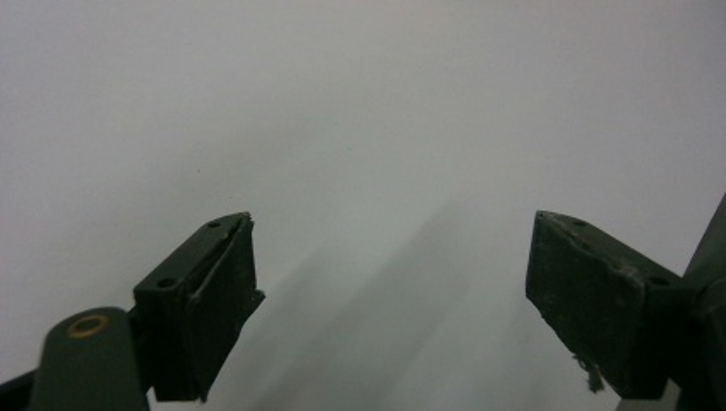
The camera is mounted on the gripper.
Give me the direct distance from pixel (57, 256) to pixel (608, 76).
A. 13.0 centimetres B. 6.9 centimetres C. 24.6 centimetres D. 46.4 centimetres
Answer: C
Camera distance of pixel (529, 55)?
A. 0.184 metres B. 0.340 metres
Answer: A
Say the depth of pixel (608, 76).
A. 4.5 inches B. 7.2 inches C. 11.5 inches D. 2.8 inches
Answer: B
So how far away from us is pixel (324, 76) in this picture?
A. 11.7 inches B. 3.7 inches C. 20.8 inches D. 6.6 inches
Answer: D
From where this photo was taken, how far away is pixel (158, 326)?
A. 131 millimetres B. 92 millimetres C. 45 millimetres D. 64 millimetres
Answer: D
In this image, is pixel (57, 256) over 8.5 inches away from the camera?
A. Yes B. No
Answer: B
